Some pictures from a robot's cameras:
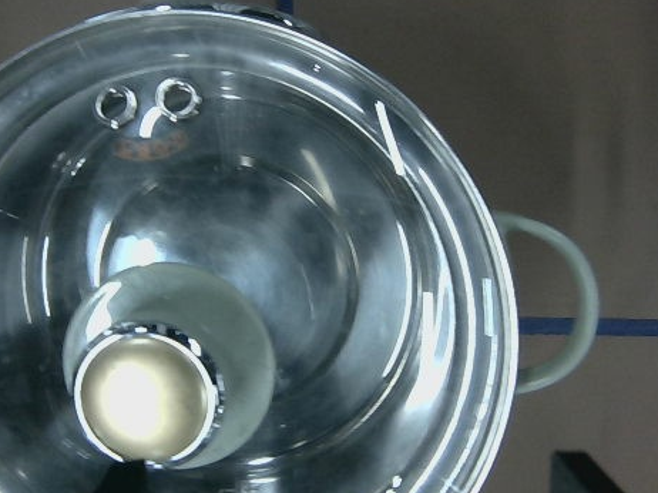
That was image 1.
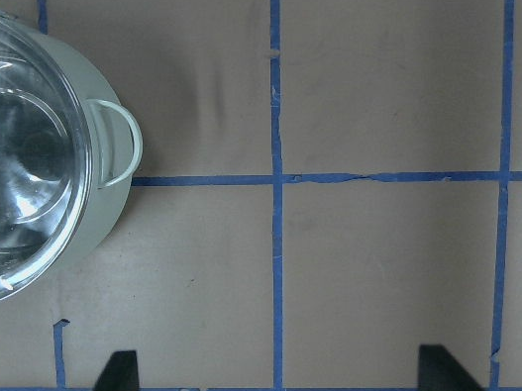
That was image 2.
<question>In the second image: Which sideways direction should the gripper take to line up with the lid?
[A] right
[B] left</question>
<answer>[B] left</answer>
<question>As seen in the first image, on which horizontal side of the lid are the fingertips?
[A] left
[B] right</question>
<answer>[B] right</answer>
